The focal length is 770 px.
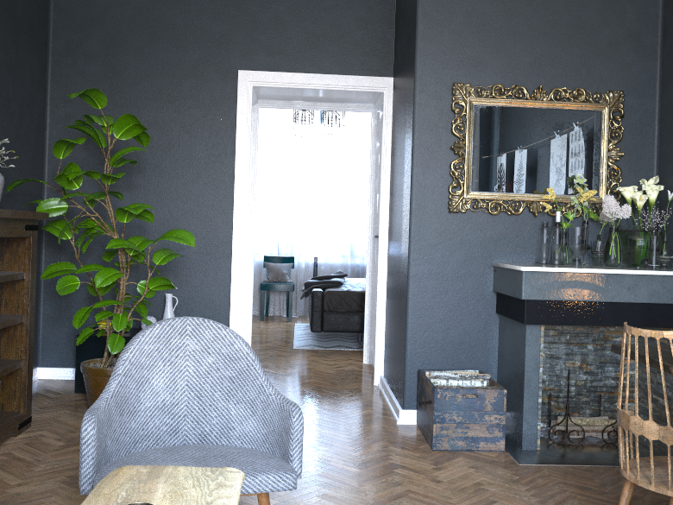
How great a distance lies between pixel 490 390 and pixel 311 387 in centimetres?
186

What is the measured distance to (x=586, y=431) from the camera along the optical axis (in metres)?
4.24

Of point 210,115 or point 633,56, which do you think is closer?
point 633,56

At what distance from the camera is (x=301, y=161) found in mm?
10114

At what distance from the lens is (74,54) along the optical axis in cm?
553

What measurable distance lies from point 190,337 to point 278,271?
7308mm

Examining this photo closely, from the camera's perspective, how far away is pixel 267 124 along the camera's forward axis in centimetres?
1010

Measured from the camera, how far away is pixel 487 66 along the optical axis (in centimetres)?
453

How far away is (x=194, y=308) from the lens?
5.62 metres

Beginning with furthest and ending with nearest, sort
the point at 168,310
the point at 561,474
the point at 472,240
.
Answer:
the point at 168,310 → the point at 472,240 → the point at 561,474

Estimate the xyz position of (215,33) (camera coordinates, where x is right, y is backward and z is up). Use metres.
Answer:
(-0.89, -5.57, 1.60)

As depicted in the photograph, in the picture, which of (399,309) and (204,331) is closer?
(204,331)

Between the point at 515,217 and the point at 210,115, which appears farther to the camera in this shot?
the point at 210,115

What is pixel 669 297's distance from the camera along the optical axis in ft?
13.1

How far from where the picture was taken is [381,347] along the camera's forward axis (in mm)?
5654

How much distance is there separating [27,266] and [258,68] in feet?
7.59

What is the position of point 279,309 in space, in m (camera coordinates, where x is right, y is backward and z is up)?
(-0.76, -10.20, -0.75)

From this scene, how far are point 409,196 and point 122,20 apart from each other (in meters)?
2.58

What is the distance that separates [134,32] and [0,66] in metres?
1.14

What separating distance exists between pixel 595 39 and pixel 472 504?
288 centimetres

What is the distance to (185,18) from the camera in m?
5.56

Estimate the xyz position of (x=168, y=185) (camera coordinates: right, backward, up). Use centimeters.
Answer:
(-122, -559, 49)

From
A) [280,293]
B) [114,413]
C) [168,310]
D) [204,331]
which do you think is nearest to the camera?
[114,413]
